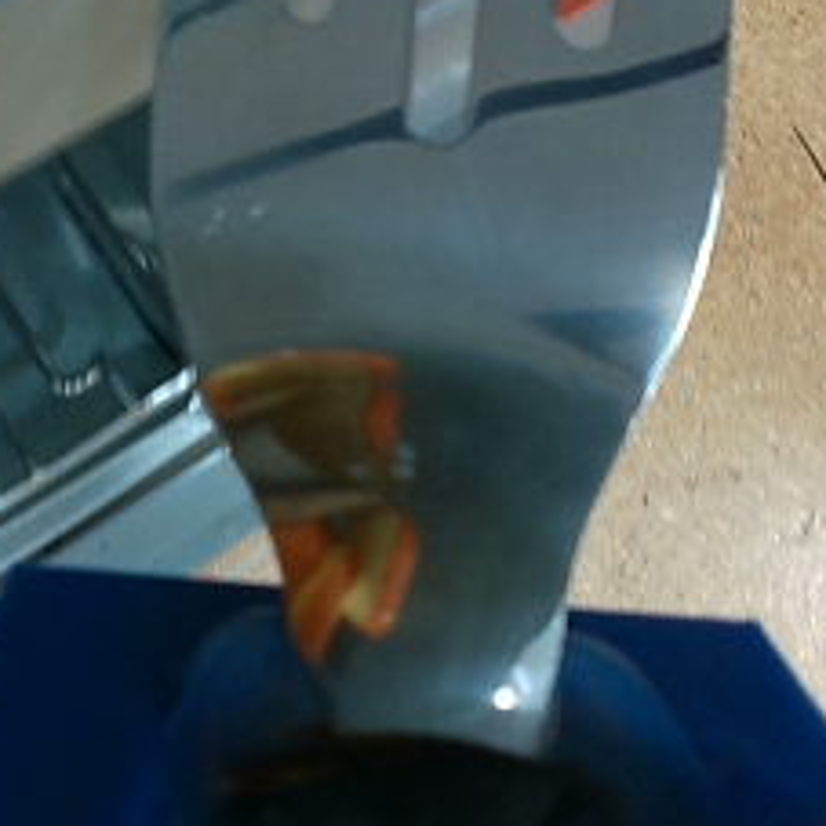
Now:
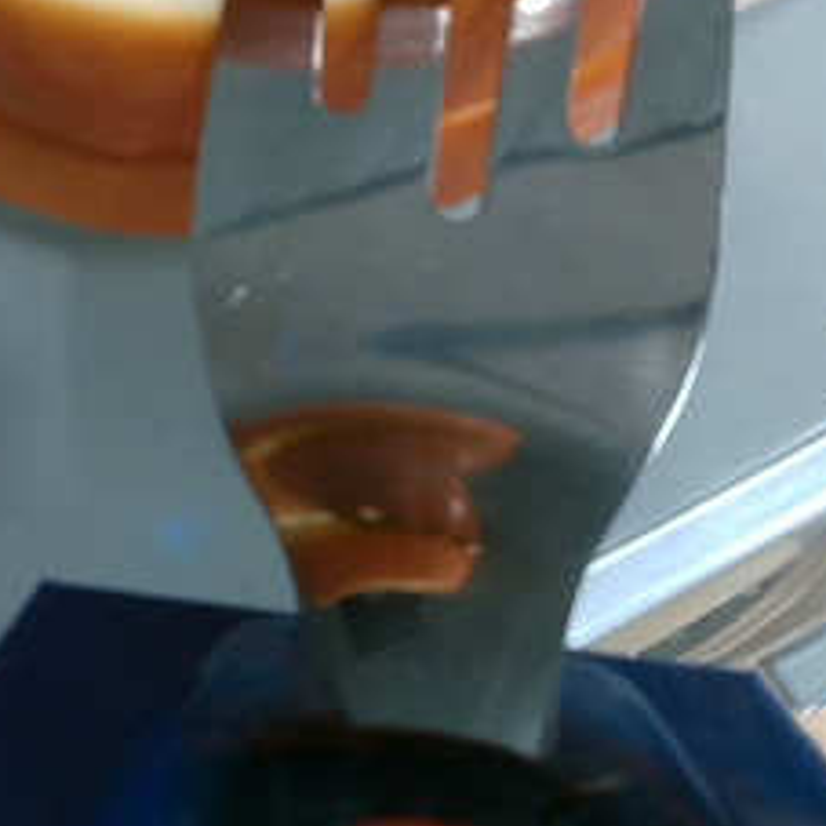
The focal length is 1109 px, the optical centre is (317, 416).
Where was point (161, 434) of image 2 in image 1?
out of view
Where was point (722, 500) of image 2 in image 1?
out of view
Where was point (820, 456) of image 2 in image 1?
out of view
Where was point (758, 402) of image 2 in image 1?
out of view
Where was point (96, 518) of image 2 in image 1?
out of view
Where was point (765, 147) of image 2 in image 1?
out of view
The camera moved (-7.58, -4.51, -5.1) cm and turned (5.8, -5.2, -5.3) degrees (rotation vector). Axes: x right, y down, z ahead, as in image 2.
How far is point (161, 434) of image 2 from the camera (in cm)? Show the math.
In image 1: out of view, so can't triangulate
Estimated depth: about 14.2 cm
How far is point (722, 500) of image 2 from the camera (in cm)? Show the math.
In image 1: out of view, so can't triangulate
Estimated depth: about 15.1 cm
